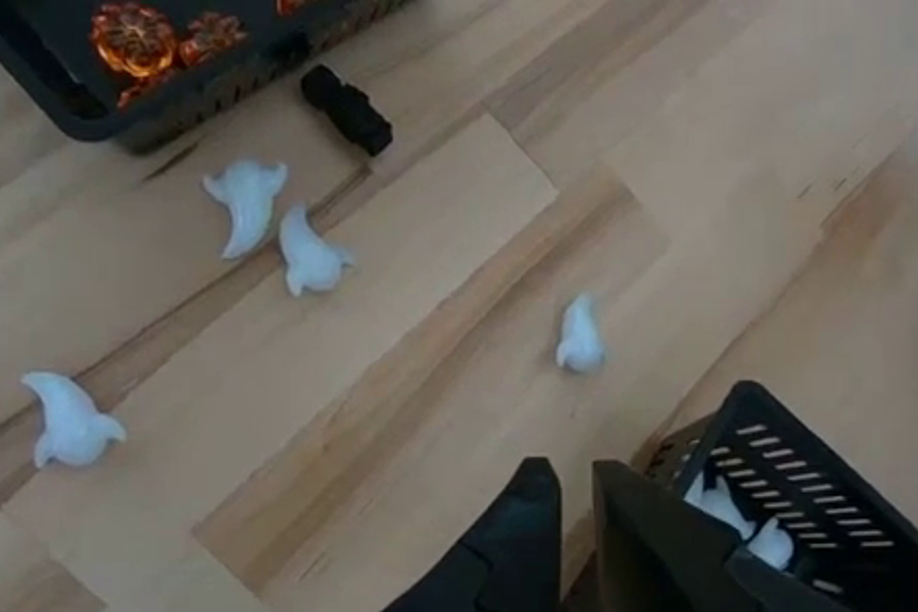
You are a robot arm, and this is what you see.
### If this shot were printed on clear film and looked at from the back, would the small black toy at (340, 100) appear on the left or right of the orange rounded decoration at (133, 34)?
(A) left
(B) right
(A) left

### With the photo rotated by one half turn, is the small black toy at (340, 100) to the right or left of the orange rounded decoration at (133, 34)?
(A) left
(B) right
(A) left

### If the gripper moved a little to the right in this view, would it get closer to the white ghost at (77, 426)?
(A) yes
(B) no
(B) no

